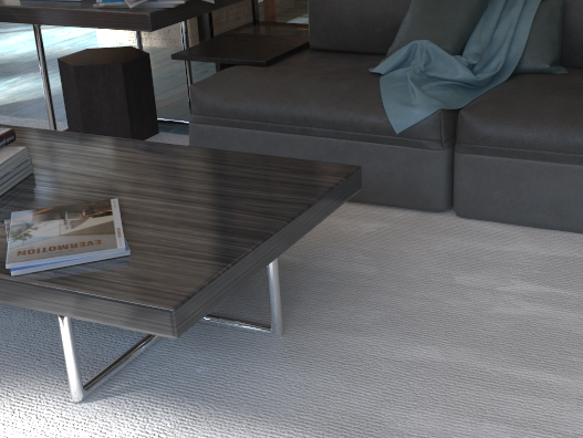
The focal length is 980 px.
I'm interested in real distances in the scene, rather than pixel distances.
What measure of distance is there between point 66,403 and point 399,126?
1.38 meters

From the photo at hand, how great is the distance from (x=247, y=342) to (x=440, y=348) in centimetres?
48

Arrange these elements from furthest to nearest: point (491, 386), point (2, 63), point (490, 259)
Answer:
1. point (2, 63)
2. point (490, 259)
3. point (491, 386)

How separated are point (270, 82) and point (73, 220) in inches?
47.0

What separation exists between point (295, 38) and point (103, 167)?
1384mm

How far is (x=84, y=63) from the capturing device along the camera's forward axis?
3.91 m

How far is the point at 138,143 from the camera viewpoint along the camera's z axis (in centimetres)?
300

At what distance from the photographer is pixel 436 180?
3108 mm

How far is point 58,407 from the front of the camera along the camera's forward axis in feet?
7.37

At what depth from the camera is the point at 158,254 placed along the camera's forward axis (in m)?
2.22

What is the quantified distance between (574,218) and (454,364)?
85 centimetres

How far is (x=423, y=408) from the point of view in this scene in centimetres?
214

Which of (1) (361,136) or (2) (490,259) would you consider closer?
(2) (490,259)

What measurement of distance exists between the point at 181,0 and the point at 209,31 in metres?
1.99

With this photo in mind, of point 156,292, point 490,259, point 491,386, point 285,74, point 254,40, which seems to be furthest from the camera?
point 254,40

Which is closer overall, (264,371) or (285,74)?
(264,371)

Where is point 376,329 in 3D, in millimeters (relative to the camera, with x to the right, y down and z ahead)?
(215, 277, 2465)

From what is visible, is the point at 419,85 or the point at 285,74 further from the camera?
the point at 285,74

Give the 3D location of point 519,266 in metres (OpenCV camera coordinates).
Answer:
(0.65, 0.13, 2.75)

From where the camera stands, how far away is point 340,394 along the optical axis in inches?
86.9

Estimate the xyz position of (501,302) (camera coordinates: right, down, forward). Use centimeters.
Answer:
(55, 22, 255)

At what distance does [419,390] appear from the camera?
7.22 ft

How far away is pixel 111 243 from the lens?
224 centimetres
